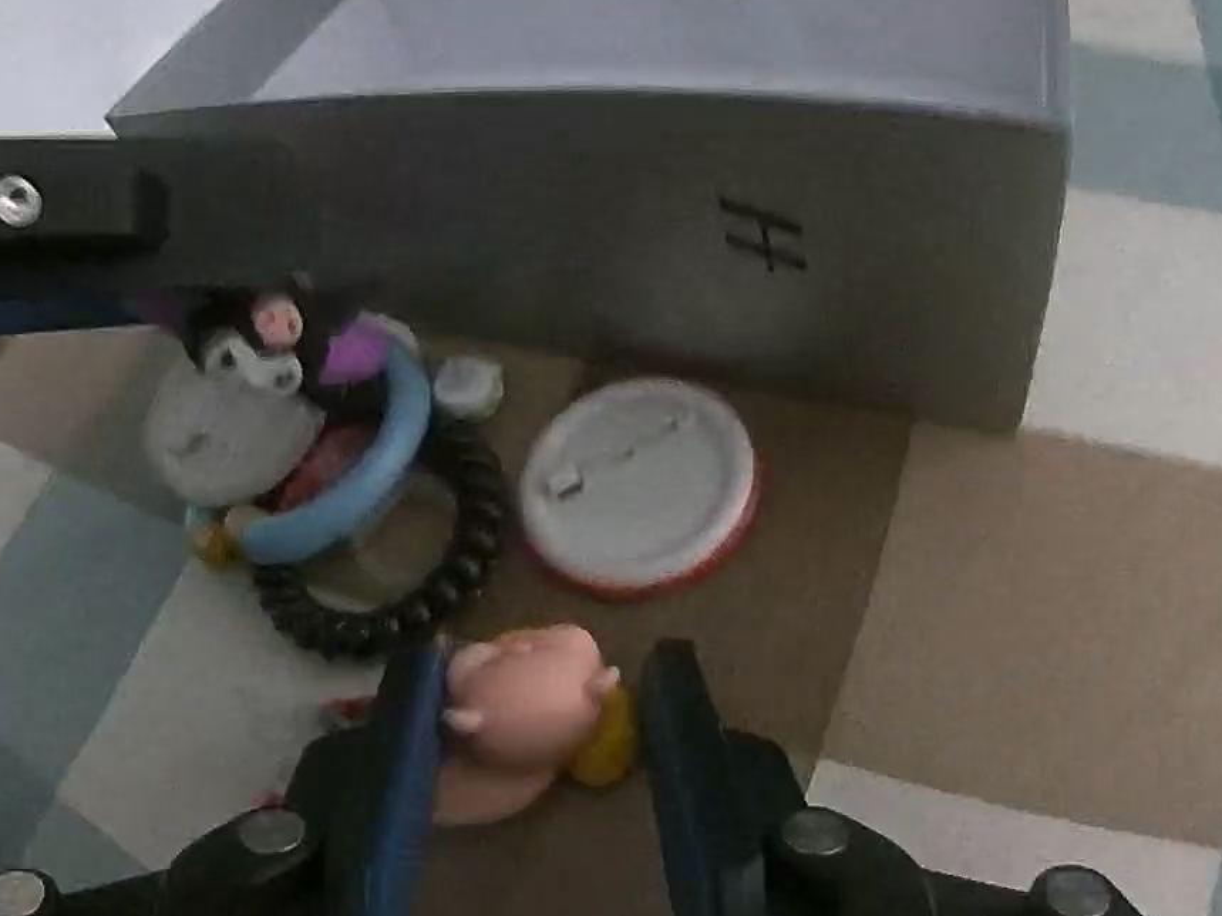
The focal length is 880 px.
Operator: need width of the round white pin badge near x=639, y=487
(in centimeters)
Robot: Looks like 4.1 cm.
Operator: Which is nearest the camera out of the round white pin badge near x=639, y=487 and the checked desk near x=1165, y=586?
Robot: It looks like the checked desk is nearer.
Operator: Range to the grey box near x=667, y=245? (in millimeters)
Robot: 133 mm from the camera.
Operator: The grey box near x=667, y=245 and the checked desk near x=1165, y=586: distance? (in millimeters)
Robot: Roughly 96 mm in a straight line.
